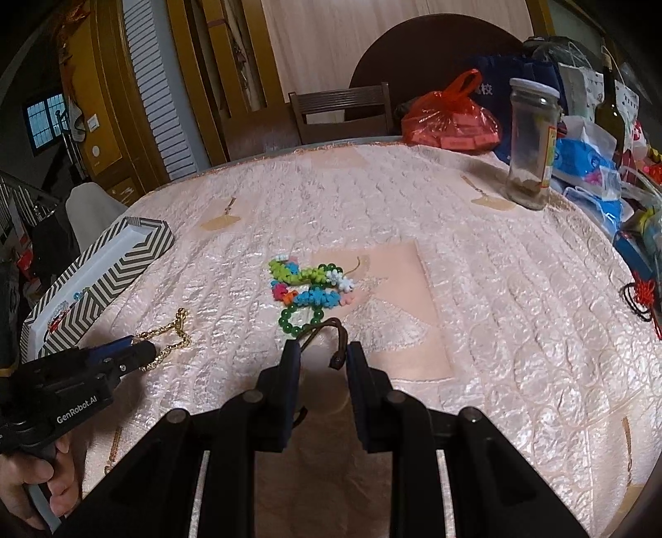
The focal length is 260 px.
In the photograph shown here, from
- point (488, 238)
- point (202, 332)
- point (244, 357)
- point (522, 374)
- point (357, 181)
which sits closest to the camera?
point (522, 374)

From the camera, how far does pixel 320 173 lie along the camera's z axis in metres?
0.40

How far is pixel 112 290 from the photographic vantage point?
0.799ft

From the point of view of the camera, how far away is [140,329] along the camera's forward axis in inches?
7.99

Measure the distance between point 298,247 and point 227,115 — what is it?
1107 millimetres

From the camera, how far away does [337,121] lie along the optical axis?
0.98 meters

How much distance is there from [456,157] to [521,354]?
39.3 centimetres

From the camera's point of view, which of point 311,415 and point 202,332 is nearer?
point 311,415

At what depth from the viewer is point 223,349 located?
173 millimetres

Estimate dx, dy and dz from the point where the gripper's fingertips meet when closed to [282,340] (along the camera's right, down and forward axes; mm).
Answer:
(-27, 3, 42)

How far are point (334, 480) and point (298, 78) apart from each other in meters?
1.30

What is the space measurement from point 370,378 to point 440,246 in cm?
16.9

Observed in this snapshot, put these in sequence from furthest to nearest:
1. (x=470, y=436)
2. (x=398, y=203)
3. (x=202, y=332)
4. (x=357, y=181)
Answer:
1. (x=357, y=181)
2. (x=398, y=203)
3. (x=202, y=332)
4. (x=470, y=436)

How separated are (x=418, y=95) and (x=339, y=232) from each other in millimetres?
990

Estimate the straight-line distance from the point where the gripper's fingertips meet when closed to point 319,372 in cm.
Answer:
2.7

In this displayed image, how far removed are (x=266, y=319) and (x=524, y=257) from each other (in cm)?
24.3

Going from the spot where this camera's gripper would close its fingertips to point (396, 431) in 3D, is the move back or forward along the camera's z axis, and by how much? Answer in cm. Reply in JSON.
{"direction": "back", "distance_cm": 6.3}

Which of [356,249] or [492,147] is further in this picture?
[492,147]

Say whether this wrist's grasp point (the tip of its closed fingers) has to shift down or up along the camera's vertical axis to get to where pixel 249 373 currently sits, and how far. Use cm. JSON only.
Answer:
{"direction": "down", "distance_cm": 2.3}

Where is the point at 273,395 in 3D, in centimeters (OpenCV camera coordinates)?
(-1.6, 3.9, 8.2)

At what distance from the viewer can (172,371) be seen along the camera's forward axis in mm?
163

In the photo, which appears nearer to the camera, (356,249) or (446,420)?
(446,420)

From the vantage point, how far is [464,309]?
16.1cm

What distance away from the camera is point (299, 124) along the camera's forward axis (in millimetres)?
835

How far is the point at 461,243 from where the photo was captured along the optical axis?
0.698ft

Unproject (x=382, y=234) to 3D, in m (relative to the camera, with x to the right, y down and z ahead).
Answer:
(0.062, -0.049, 0.244)

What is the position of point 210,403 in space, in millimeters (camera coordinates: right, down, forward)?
(-71, 78, 142)
